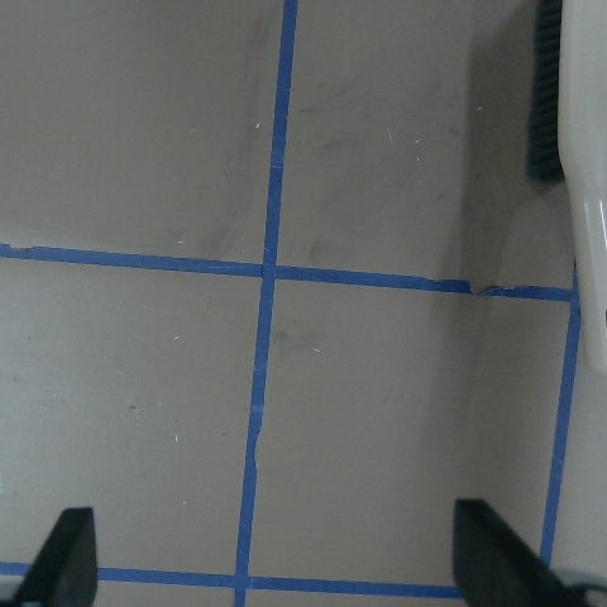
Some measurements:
| the handle @ (591,24) left/right from fingers | right 222 mm |
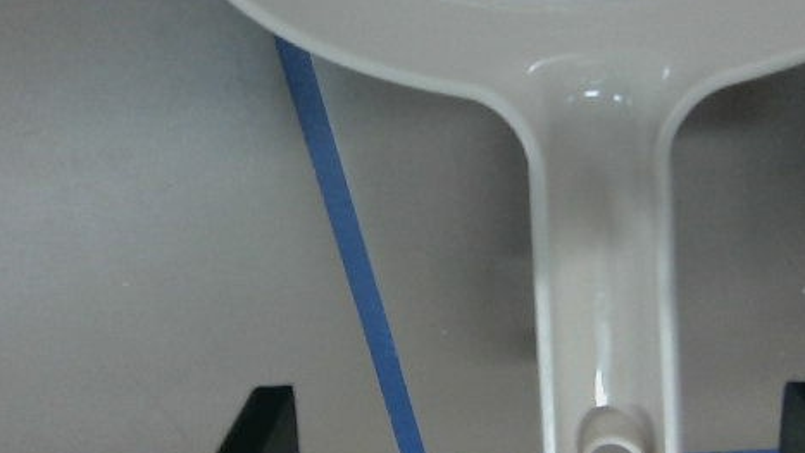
| the handle @ (602,126) left/right from fingers | right 16 mm |
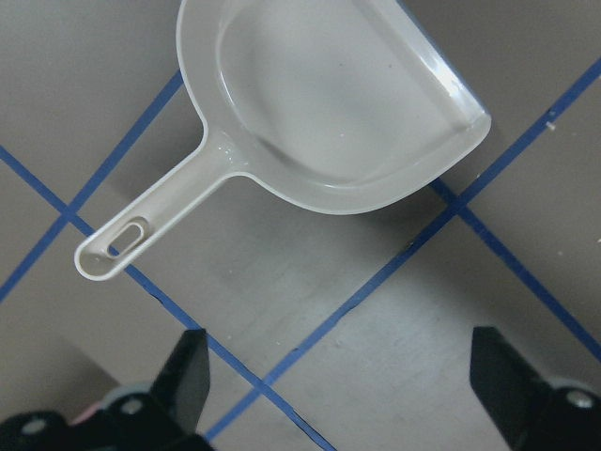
| the handle @ (109,249) left/right from fingers | left 155 mm |
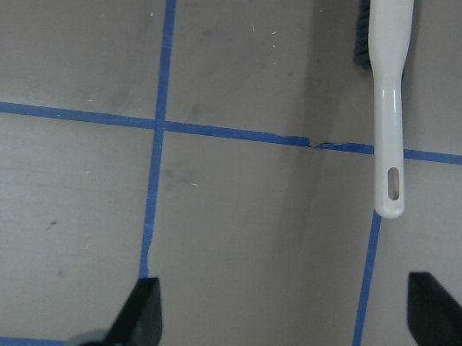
| the handle @ (390,153) left/right from fingers | right 105 mm |
